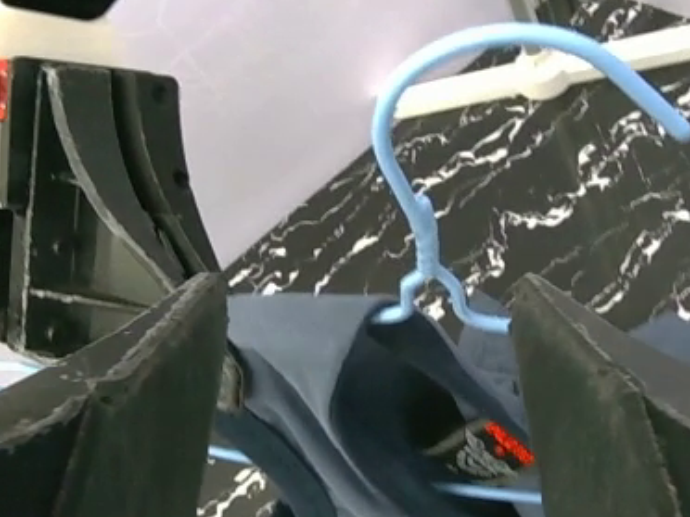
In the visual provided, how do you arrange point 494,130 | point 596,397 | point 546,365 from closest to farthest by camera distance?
1. point 596,397
2. point 546,365
3. point 494,130

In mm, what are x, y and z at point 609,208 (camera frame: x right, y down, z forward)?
(232, -44, 628)

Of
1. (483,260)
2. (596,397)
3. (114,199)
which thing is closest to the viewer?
(596,397)

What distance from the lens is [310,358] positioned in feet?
0.702

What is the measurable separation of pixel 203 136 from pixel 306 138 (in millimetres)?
121

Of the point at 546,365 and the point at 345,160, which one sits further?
the point at 345,160

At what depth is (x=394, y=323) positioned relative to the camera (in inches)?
8.31

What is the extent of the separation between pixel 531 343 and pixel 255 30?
0.643m

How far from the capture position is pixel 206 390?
5.12 inches

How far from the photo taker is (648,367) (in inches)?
3.66

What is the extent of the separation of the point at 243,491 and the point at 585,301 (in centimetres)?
32.5

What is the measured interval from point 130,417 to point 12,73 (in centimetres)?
17.3

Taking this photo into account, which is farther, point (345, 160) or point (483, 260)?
point (345, 160)

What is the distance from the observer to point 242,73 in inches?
28.52

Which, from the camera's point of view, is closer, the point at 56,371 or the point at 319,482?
the point at 56,371

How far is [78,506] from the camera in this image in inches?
3.01

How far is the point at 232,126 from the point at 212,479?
343 millimetres

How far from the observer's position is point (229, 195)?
2.602ft

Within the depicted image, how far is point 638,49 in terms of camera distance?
27.50 inches

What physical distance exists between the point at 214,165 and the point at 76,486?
70.8 centimetres

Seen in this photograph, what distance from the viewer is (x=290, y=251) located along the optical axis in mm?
781

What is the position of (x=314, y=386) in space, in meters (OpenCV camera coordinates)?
(-0.009, 0.037, 0.216)

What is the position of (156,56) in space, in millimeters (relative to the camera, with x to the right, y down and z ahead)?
(-177, -190, 674)
